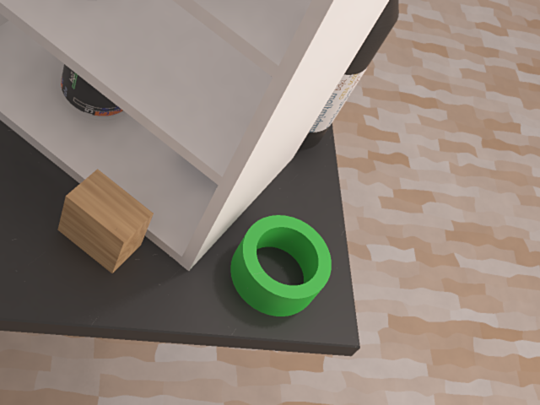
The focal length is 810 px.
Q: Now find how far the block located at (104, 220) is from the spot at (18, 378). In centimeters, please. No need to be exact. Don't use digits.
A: seventy-two centimetres
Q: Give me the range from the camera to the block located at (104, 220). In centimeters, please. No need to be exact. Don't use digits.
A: eighty-four centimetres
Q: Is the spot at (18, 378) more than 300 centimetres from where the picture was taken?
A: no
